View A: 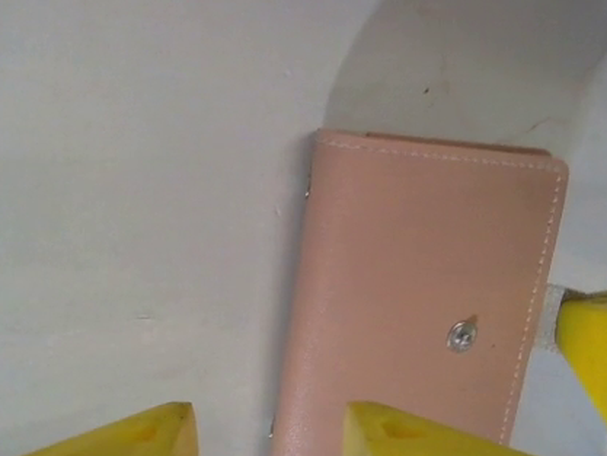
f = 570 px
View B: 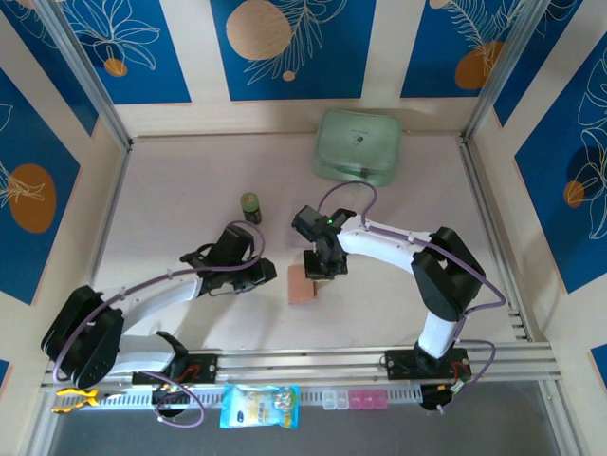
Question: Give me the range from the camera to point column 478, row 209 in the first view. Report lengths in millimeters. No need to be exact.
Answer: 160 millimeters

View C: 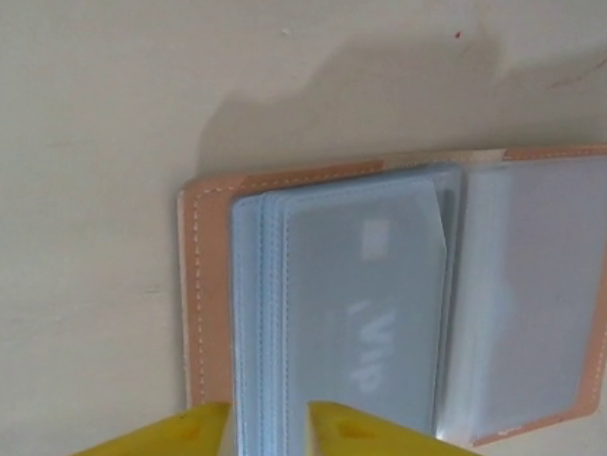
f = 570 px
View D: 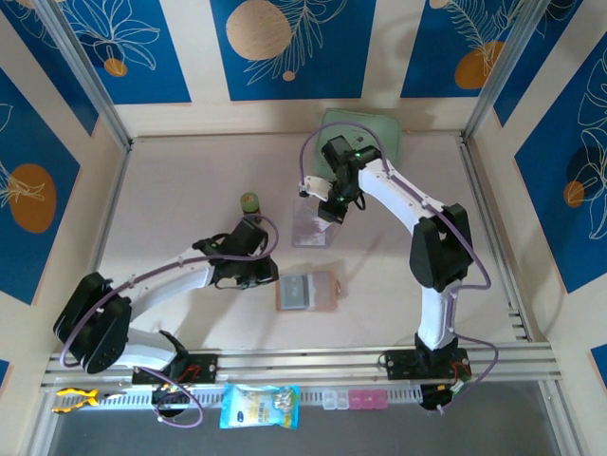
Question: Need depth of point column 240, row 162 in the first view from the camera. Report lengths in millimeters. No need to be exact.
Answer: 143 millimeters

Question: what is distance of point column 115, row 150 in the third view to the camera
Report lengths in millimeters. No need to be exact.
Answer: 124 millimeters

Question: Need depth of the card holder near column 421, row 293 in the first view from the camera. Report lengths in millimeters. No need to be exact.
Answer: 161 millimeters

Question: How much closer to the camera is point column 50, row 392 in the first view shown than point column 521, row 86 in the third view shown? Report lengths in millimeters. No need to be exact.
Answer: 56 millimeters

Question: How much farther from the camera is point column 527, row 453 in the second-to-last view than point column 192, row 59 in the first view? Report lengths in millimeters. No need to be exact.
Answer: 114 millimeters

